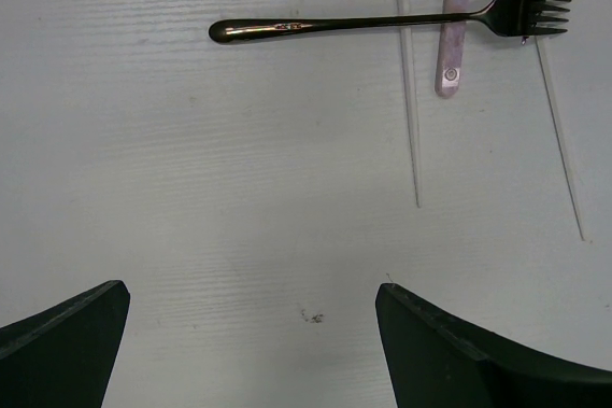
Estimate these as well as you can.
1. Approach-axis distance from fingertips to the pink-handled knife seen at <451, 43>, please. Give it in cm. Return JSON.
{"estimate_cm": 16.2}
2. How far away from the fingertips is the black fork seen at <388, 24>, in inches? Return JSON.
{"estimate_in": 7.2}
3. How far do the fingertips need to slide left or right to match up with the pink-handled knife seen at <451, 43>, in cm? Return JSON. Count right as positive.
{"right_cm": 11.2}
